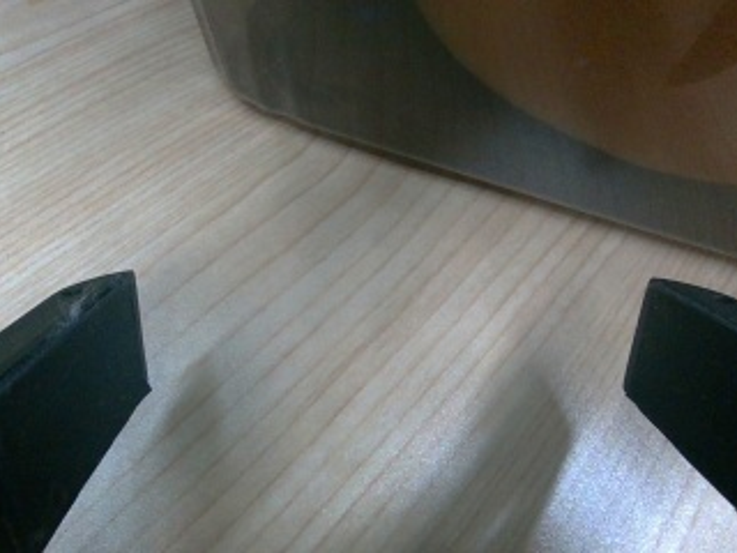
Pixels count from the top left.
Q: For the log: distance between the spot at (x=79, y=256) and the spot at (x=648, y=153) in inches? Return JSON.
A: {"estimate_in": 4.8}
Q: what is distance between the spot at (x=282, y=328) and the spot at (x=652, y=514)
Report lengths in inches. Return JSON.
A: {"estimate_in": 3.4}
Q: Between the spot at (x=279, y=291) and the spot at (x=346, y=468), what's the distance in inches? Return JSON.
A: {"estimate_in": 1.6}
